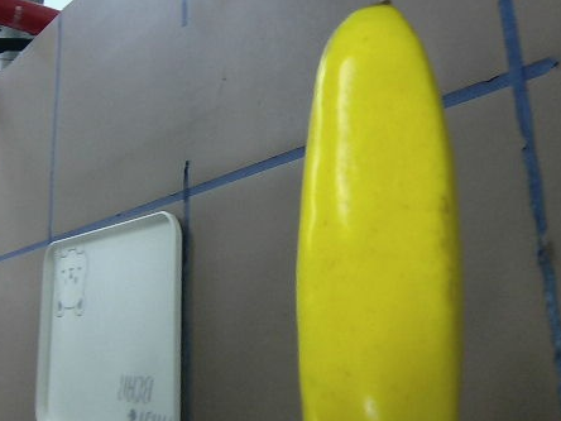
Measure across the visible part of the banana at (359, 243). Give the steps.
Physical span ≈ 3.7 cm
Edge pixels: (298, 243), (459, 243)
Span in the image = 459 - 298 = 161 px
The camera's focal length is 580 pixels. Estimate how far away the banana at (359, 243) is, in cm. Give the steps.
Distance = focal length * physical span / span in the image = 580 * 3.7 / 161 = 13.3 cm
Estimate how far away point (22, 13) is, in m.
1.19
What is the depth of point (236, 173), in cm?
59.1
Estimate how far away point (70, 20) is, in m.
0.99
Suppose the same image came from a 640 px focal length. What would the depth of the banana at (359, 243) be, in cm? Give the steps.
Distance = focal length * physical span / span in the image = 640 * 3.7 / 161 = 14.7 cm
